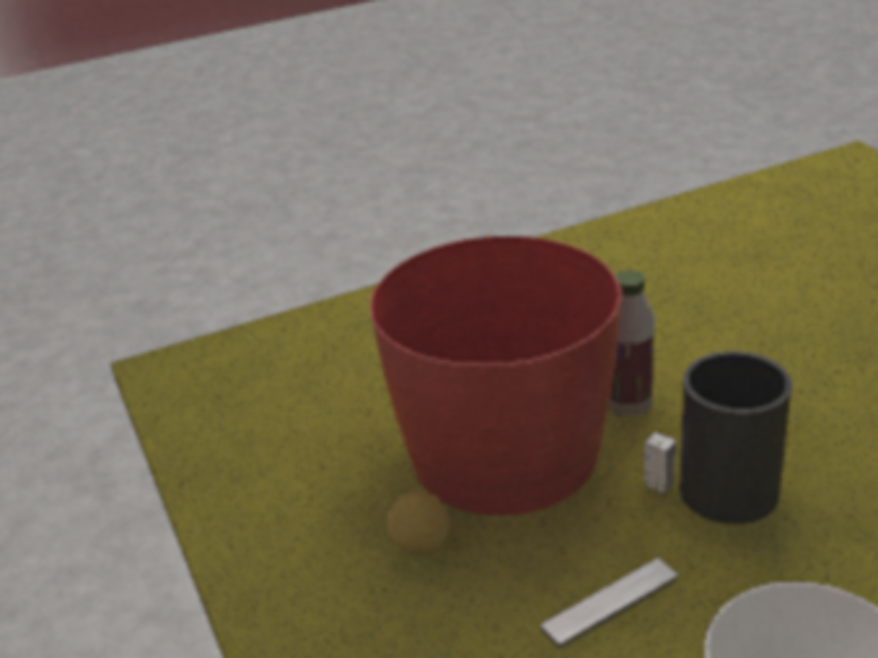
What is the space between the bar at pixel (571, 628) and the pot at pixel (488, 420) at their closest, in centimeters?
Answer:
roughly 11.7 cm
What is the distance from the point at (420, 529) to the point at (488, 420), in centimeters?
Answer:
roughly 11.6 cm
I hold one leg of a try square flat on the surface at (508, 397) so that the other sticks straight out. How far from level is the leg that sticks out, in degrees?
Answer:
roughly 4°
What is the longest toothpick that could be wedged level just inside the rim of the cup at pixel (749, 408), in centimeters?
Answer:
roughly 8.6 cm
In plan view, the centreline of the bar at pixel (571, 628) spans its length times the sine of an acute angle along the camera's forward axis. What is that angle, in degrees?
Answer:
roughly 32°
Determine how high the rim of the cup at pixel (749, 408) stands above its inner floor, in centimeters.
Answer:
roughly 12.4 cm
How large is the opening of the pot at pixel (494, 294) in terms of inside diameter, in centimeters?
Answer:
roughly 22.9 cm
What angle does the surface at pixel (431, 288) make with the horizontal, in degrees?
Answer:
roughly 86°
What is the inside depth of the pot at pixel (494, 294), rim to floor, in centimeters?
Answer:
roughly 18.5 cm
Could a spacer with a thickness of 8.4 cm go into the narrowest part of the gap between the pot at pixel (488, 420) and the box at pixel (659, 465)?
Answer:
no
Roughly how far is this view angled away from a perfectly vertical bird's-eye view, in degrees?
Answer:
roughly 58°
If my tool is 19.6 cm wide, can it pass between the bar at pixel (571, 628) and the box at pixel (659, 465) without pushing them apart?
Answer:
no
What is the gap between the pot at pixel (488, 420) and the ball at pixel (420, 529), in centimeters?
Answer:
roughly 2.4 cm
